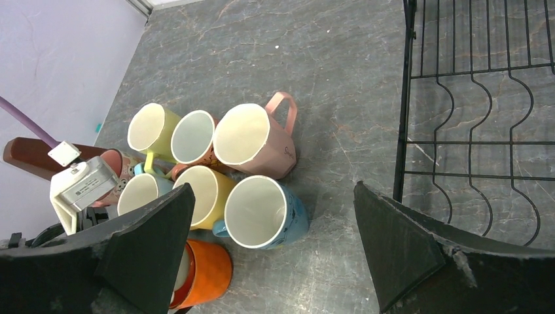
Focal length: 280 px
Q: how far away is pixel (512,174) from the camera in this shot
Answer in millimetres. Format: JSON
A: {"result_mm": 291}
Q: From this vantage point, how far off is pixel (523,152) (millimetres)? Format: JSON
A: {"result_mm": 302}
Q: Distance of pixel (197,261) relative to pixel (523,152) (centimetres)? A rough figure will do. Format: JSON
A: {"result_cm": 40}
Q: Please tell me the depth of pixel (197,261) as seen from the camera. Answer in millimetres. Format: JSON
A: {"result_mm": 359}
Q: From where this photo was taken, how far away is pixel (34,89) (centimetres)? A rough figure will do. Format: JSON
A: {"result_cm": 66}
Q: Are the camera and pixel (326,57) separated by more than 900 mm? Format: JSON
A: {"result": false}
